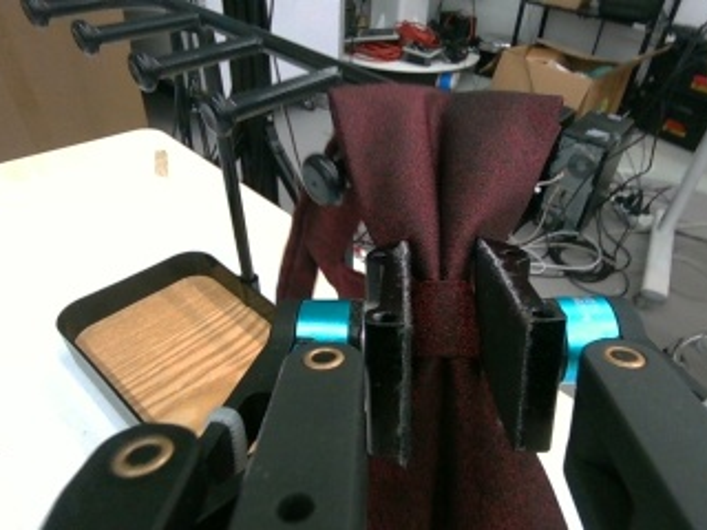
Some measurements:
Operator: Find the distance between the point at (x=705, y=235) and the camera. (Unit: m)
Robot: Looks like 1.644 metres.
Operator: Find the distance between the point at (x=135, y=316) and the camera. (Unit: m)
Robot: Looks like 0.319 metres.
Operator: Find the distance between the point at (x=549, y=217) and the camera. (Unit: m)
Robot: Looks like 1.543 metres.
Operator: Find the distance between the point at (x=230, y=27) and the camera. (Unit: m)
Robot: Looks like 0.201 metres.
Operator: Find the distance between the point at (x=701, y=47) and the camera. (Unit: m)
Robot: Looks like 2.007 metres.
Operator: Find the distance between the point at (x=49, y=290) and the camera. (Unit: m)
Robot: Looks like 0.352 metres.
